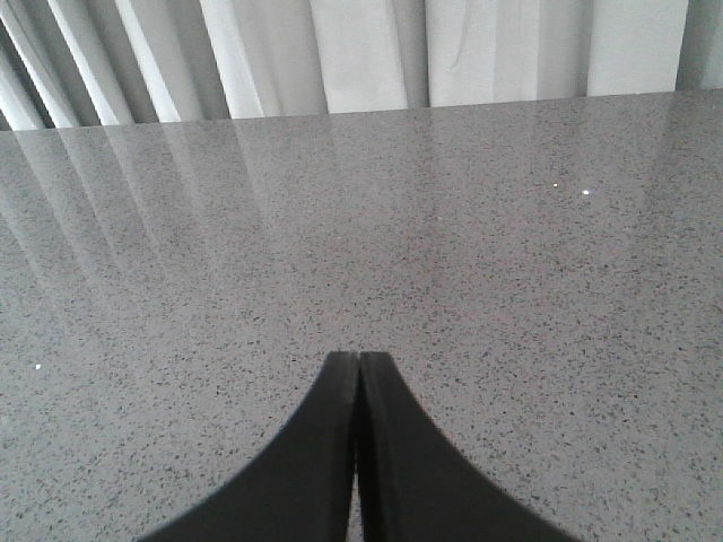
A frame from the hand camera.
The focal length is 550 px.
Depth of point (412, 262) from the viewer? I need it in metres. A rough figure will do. 0.46 metres
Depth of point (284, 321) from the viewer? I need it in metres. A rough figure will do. 0.42 metres
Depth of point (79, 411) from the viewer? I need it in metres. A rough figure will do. 0.38 metres
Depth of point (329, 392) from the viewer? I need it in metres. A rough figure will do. 0.09 metres
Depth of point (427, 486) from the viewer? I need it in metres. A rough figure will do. 0.07 metres
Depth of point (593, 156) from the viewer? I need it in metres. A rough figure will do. 0.55 metres
